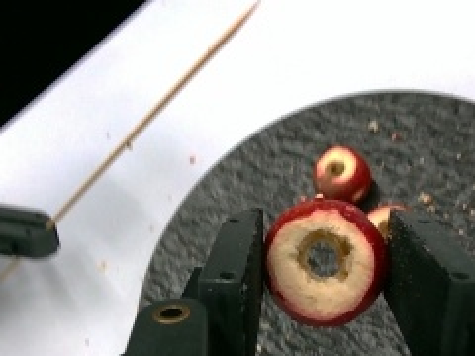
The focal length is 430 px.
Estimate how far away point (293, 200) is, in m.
0.233
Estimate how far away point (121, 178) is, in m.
0.324
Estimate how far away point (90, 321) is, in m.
0.260
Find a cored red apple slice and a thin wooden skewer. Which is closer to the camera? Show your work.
Cored red apple slice: at (323, 301), depth ≈ 8.9 cm
Thin wooden skewer: at (230, 32), depth ≈ 37.4 cm
Compare the depths: 8.9 < 37.4
Closer: cored red apple slice
